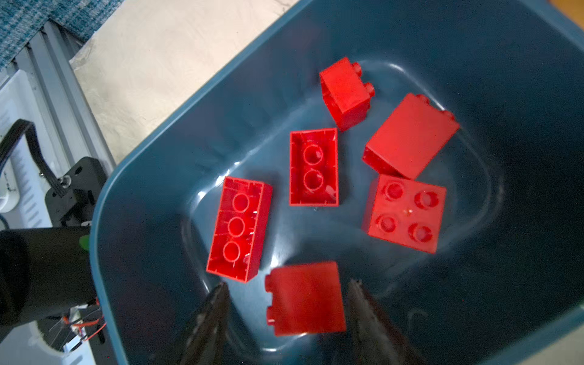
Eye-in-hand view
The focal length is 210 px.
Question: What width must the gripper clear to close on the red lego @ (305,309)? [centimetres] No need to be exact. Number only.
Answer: 4

